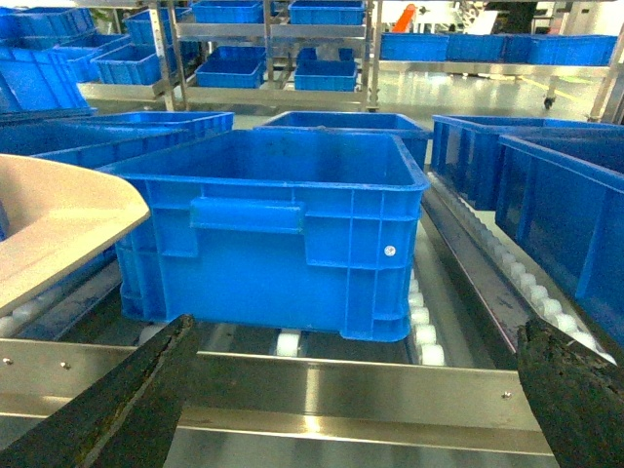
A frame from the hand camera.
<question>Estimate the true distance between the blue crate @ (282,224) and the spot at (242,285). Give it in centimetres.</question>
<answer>The direct distance between the blue crate @ (282,224) and the spot at (242,285) works out to 9.0 centimetres.</answer>
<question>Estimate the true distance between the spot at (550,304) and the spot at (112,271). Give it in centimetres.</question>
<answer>The direct distance between the spot at (550,304) and the spot at (112,271) works out to 54.1 centimetres.</answer>
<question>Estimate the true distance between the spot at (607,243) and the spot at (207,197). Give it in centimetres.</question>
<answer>The direct distance between the spot at (607,243) and the spot at (207,197) works out to 44.4 centimetres.</answer>
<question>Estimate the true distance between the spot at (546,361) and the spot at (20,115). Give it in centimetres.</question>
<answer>The direct distance between the spot at (546,361) and the spot at (20,115) works out to 117.4 centimetres.</answer>
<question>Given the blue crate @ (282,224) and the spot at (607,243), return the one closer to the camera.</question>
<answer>Between the spot at (607,243) and the blue crate @ (282,224), the nearer to the camera turns out to be the blue crate @ (282,224).</answer>
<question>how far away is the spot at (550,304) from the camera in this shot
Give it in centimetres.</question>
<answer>Seen from the camera, the spot at (550,304) lies at a depth of 46.8 centimetres.</answer>
